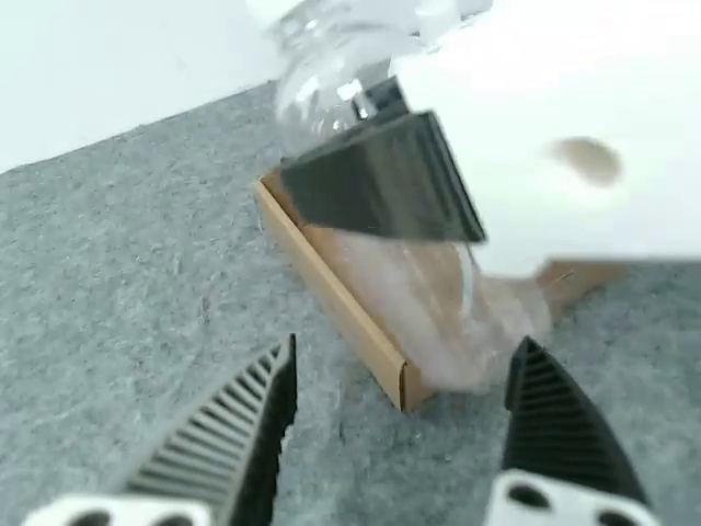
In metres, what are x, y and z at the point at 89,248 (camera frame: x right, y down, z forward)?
(-0.190, -0.012, 0.363)

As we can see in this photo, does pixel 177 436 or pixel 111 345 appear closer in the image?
pixel 177 436

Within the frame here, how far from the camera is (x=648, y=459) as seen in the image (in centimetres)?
22.9

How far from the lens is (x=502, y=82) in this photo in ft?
0.257

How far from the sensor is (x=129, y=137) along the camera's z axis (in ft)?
1.480

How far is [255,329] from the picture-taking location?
11.69 inches

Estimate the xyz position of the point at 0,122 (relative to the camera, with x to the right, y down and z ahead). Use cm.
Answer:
(-29.1, -11.9, 41.1)

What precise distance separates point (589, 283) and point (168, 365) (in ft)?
0.803

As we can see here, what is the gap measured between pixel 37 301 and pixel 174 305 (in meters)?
0.100

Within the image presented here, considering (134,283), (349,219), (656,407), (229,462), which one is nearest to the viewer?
(229,462)

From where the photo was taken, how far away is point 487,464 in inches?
9.20

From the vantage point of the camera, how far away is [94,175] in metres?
0.420

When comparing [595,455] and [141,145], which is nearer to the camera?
[595,455]

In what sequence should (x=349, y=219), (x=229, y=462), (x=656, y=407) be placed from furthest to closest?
(x=656, y=407) > (x=349, y=219) > (x=229, y=462)

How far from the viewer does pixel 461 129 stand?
0.085 metres

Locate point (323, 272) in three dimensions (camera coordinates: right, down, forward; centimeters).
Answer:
(-1.3, 0.4, 25.2)

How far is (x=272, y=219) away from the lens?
30.4 centimetres

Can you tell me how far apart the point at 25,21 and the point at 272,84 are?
0.202 metres

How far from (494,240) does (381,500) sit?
17.8 centimetres

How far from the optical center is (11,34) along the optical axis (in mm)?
374

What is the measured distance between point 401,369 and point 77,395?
0.193m

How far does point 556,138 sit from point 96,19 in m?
0.429
